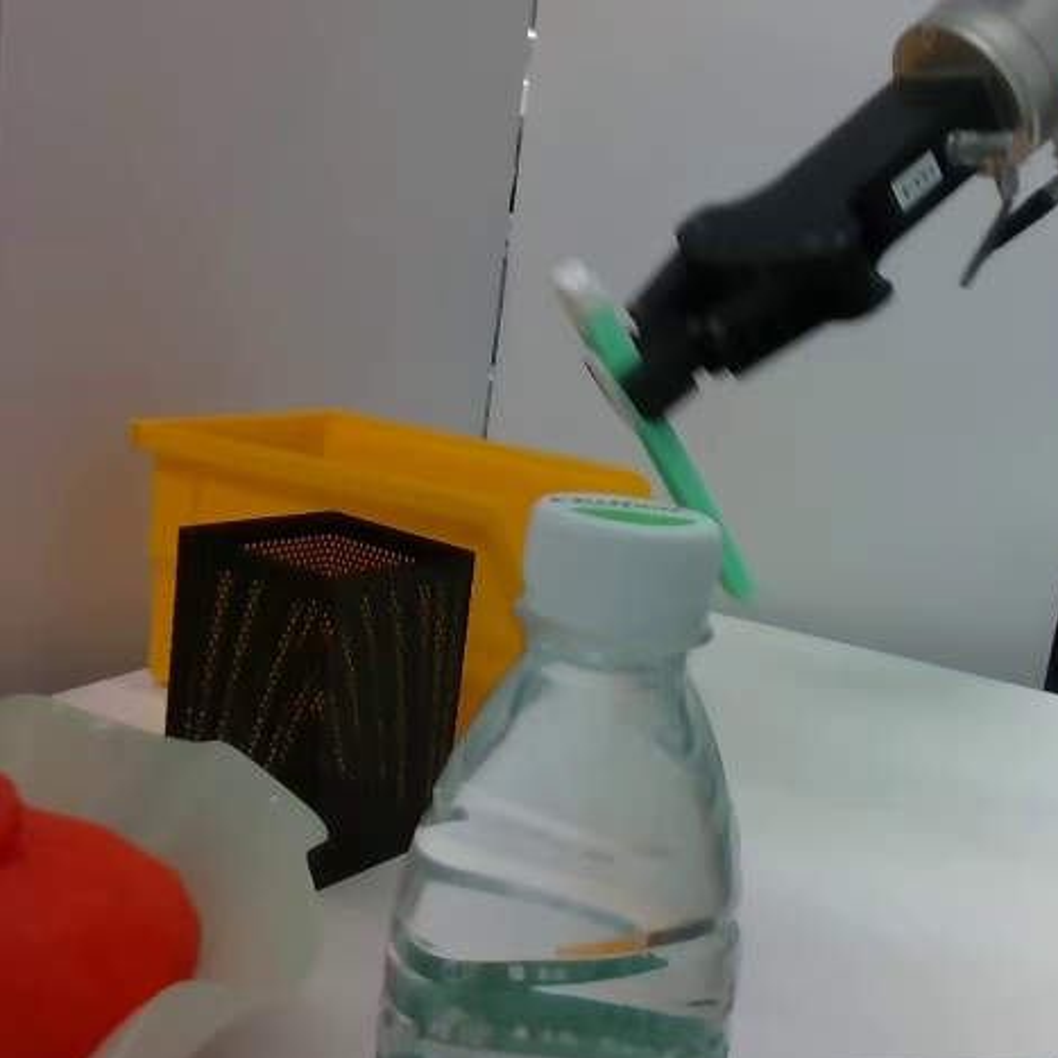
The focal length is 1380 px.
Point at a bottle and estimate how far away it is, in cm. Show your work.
Location: (562, 941)
Opposite edges: (436, 791), (726, 791)
Size in the image = 726 − 436 = 290 px
Actual size ≈ 4.7 cm
Distance = focal length × actual size / size in the image = 1380 × 4.7 / 290 = 22.4 cm
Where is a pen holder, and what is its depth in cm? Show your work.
Location: (316, 621)
Opposite edges: (168, 688), (455, 709)
Size in the image = √((455 − 168)² + (709 − 688)²) = 288 px
Actual size ≈ 9.6 cm
Distance = focal length × actual size / size in the image = 1380 × 9.6 / 288 = 46.0 cm
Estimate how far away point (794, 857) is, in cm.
53.8
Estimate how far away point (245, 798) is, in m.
0.389
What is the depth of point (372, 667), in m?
0.454
